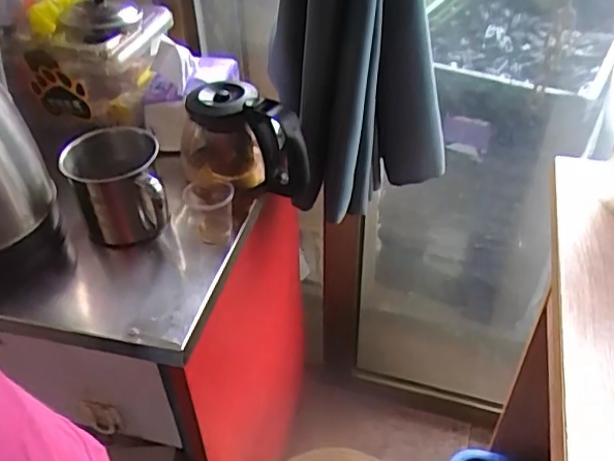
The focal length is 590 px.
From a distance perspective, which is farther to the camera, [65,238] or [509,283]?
[509,283]

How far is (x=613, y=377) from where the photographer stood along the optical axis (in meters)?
0.422

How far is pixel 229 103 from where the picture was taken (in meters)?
0.664

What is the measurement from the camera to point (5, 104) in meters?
0.567

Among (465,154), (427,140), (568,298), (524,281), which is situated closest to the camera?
(568,298)

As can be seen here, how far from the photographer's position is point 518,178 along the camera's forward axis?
2.812 feet

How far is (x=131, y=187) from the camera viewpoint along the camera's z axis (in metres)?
0.617

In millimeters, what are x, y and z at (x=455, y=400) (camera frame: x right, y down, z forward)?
(310, 355, 1241)

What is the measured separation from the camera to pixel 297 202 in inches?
28.20

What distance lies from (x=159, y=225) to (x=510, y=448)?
1.921ft

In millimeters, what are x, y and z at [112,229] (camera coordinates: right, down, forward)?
(-208, -1, 634)

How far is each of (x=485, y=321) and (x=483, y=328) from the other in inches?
0.87

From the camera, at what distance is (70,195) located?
651mm

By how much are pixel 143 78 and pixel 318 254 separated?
80.0 centimetres

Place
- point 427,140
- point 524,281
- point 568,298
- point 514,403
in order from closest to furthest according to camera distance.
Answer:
point 568,298 → point 427,140 → point 514,403 → point 524,281

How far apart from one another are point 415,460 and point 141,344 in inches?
32.79

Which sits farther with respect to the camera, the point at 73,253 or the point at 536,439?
the point at 536,439

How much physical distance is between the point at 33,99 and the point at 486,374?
966 millimetres

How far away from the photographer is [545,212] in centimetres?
88.1

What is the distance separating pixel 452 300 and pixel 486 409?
0.772 feet

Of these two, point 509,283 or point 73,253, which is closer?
point 73,253

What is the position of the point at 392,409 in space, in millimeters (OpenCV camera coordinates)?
(188, 395, 1310)

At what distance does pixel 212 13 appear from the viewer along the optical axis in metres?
0.994
